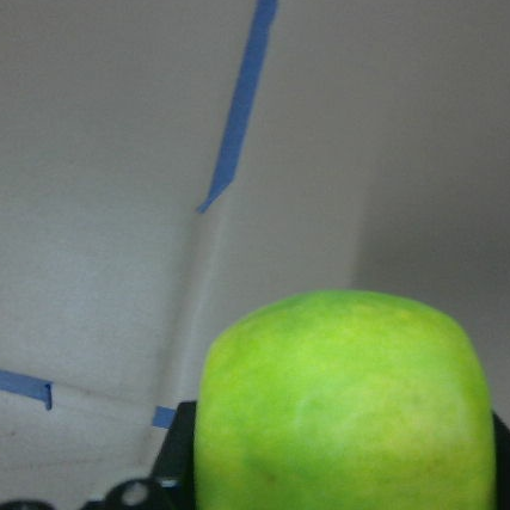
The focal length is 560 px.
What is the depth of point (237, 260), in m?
0.262
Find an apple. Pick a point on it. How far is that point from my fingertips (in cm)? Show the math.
Where the fingertips would meet: pixel (329, 423), depth ≈ 16.0 cm
Apple: pixel (343, 401), depth ≈ 12.9 cm
Forward = object depth − fingertip depth = 12.9 − 16.0 = -3.1 cm
Right of the fingertips ≈ 0.1 cm
Down from the fingertips ≈ -1.6 cm
Straight-line distance = √(forward² + right² + down²) = √((-3.1)² + 0.1² + (-1.6)²) = 3.5 cm
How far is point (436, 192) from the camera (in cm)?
25.9
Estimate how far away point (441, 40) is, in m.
0.256
